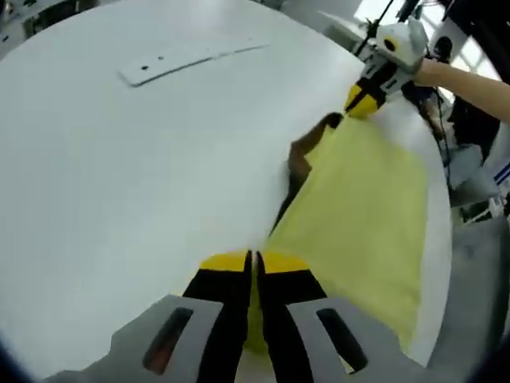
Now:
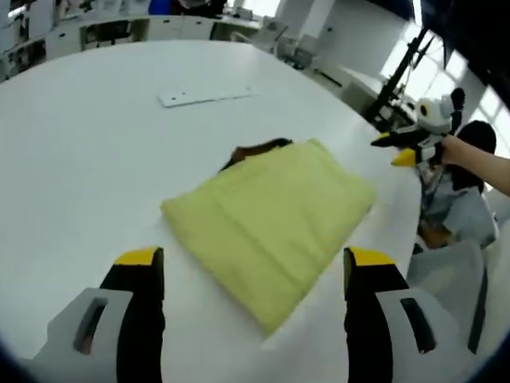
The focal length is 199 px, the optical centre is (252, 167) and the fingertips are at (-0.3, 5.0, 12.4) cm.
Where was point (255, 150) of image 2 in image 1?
[309, 143]
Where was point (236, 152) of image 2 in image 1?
[292, 153]
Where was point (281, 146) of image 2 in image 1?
[333, 126]
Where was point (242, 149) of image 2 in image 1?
[296, 146]
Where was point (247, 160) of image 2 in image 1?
[312, 163]
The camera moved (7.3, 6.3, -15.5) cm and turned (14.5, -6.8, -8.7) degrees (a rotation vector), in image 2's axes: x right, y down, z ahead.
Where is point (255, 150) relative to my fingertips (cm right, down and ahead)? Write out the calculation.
In image 1: (309, 143)
Lens distortion: small
Without the rotation = (309, 143) rotated by (-14.5, 6.8, 8.7) degrees = (335, 205)
Parallax in x = 335 - 255 = 80 px
Pixels from centre = 335 - 252 = 83 px
Depth = (focal length * move right - pixels from centre * move ahead) / parallax = (199 * 7.3 - 83 * (-15.5)) / 80 = (1452.7 - (-1286.5)) / 80 = 2739.2 / 80 = 34.2 cm
Right of the camera ~ 0.4 cm
Down from the camera ~ -2.8 cm
From the fingertips = (right, down, depth) - fingertips = (0.4, -2.8, 34.2) - (-0.3, 5.0, 12.4) = (0.7, -7.8, 21.8) cm
Between the fingers? no
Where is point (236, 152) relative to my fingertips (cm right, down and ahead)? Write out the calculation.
In image 1: (292, 153)
Lens distortion: small
Without the rotation = (292, 153) rotated by (-14.5, 6.8, 8.7) degrees = (316, 213)
Parallax in x = 316 - 236 = 80 px
Pixels from centre = 316 - 252 = 64 px
Depth = (focal length * move right - pixels from centre * move ahead) / parallax = (199 * 7.3 - 64 * (-15.5)) / 80 = (1452.7 - (-992)) / 80 = 2444.7 / 80 = 30.6 cm
Right of the camera = (x - centre x) * depth / focal length = (236 - 252) * 30.6 / 199 = -2.5 cm
Down from the camera = (y - centre y) * depth / focal length = (152 - 167) * 30.6 / 199 = -2.3 cm
From the fingertips = (right, down, depth) - fingertips = (-2.5, -2.3, 30.6) - (-0.3, 5.0, 12.4) = (-2.2, -7.3, 18.2) cm
Between the fingers? no
